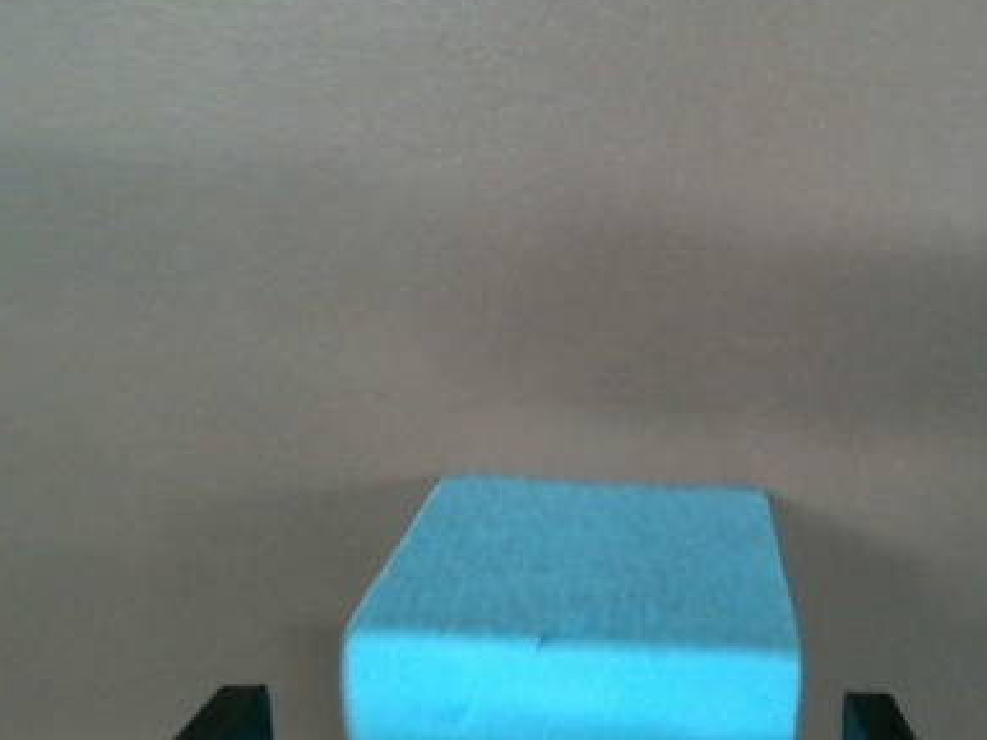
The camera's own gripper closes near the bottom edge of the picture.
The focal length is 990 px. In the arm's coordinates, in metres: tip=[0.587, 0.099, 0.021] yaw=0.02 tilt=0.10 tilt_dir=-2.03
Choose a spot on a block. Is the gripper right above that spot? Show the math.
Block: pixel (570, 657)
Where the gripper would land: (566, 715)
Gap right in the picture ≈ 0.004 m
Gap up in the picture ≈ 0.029 m
Picture right, in the arm's axes = (cos(yaw), sin(yaw)) = (cos(0.02), sin(0.02)) = (1.000, 0.020)
Picture up, in the arm's axes = (-sin(yaw), cos(yaw)) = (-0.020, 1.000)
Move = gap right × picture right + gap up × picture up = 0.004 × (1.000, 0.020) + 0.029 × (-0.020, 1.000) = (0.003, 0.029) m
Target = tip + move = (0.587, 0.099) + (0.003, 0.029) = (0.590, 0.128) m
Distance to move = √(0.003² + 0.029²) = 0.029 m
Lined up (within 0.02 m)? 0.029 ≥ 0.02, so no
